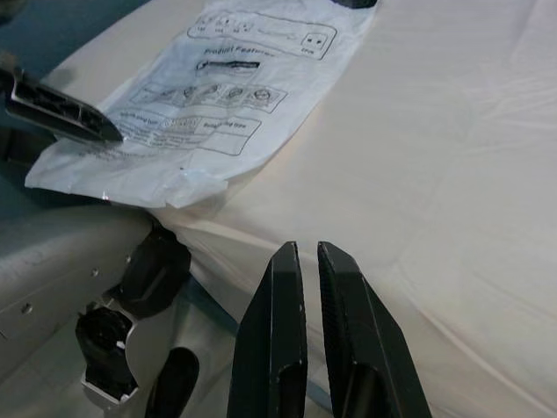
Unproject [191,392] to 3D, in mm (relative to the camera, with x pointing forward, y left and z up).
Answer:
(533, 131, -277)

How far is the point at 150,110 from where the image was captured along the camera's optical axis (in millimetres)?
287

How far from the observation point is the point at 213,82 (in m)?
0.296

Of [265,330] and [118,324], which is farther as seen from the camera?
[118,324]

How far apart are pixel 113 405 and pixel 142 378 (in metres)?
0.034

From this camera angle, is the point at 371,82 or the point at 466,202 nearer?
the point at 466,202

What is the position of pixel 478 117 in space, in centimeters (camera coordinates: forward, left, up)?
(22.2, -12.6, 5.8)

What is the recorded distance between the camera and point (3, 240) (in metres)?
0.218

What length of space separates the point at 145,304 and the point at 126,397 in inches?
4.84

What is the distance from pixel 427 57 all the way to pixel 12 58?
11.06 inches

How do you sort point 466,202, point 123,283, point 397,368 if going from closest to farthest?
1. point 397,368
2. point 466,202
3. point 123,283

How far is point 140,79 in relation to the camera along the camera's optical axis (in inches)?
12.60

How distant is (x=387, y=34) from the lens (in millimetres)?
299

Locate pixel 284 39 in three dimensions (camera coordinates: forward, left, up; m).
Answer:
(0.321, -0.005, 0.155)

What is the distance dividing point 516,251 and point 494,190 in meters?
0.037

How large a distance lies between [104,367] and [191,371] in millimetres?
211

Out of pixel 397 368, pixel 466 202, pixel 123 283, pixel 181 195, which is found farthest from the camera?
pixel 123 283

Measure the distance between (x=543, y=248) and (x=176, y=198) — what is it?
198 millimetres

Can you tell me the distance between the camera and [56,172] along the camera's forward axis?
25.2cm

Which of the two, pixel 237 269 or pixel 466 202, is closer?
pixel 466 202

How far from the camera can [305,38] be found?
1.038ft

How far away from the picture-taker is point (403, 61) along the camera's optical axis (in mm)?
273

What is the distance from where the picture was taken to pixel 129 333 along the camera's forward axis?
0.324 metres
